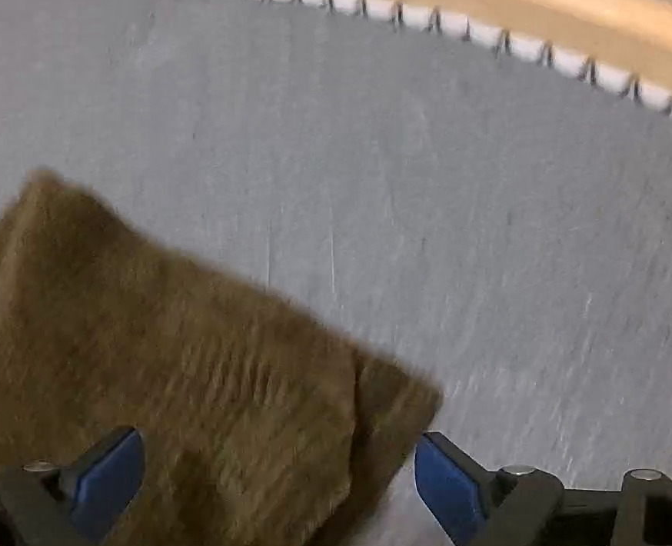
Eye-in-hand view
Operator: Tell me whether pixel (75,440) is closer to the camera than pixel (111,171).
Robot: yep
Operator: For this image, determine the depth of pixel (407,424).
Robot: approximately 21.3 cm
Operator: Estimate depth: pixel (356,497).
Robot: approximately 19.5 cm
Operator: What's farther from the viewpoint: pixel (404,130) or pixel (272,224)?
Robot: pixel (404,130)
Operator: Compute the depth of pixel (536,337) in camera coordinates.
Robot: approximately 23.7 cm
